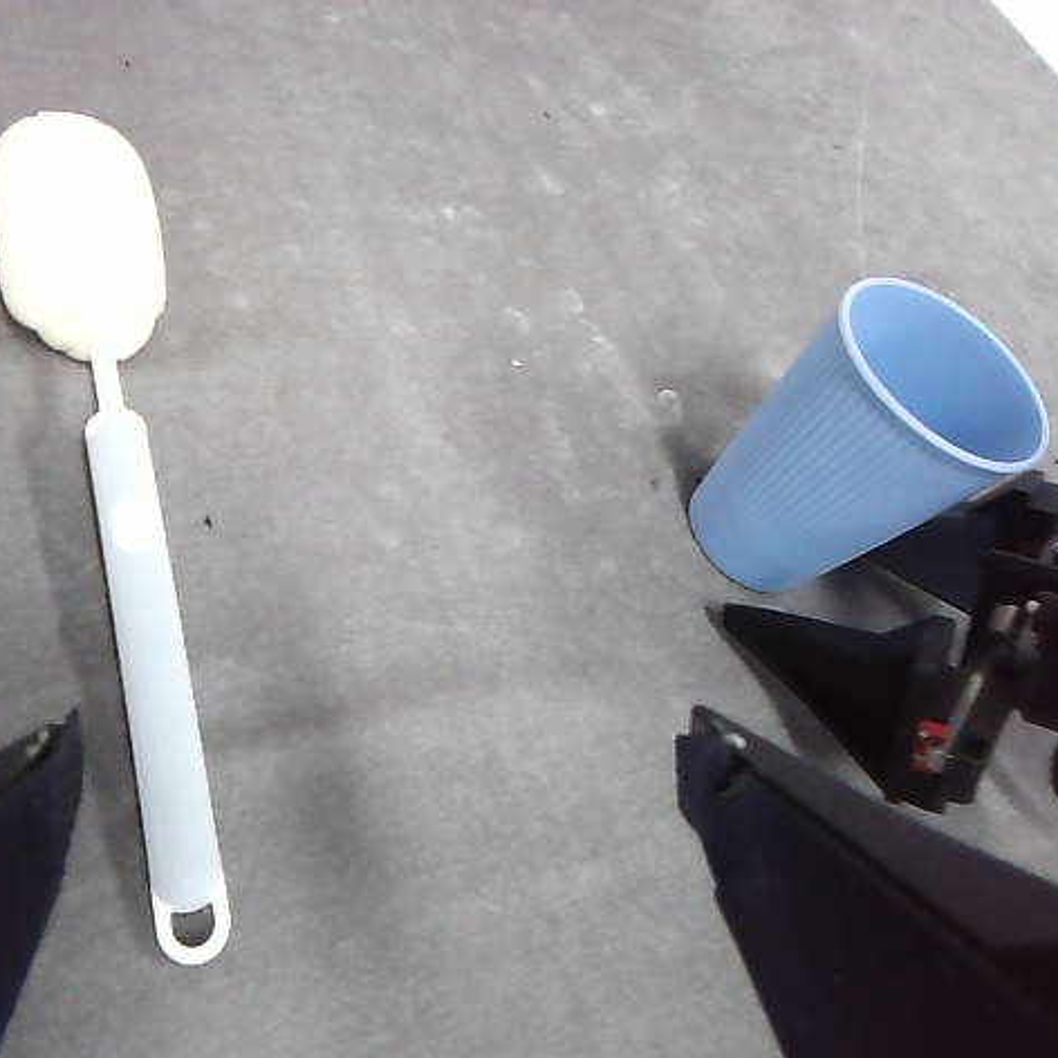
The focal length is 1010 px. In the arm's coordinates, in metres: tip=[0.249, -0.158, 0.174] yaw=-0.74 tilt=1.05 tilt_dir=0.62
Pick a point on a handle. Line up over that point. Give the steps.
Handle: pixel (175, 808)
Spot straight below the gripper: (162, 1024)
Error right in the picture ≈ -0.006 m
Error up in the picture ≈ 0.048 m
Picture right, in the arm's axes = (cos(yaw), sin(yaw)) = (cos(-0.74), sin(-0.74)) = (0.738, -0.674)
Picture up, in the arm's axes = (-sin(yaw), cos(yaw)) = (0.674, 0.738)
Move = error right * picture right + error up * picture up = -0.006 * (0.738, -0.674) + 0.048 * (0.674, 0.738) = (0.028, 0.039) m
New position = tip + move = (0.249, -0.158) + (0.028, 0.039) = (0.277, -0.119) m
Length of the move = sqrt(0.028^2 + 0.039^2) = 0.048 m
Already lined up (within 0.02 m)? 0.048 >= 0.02, so no
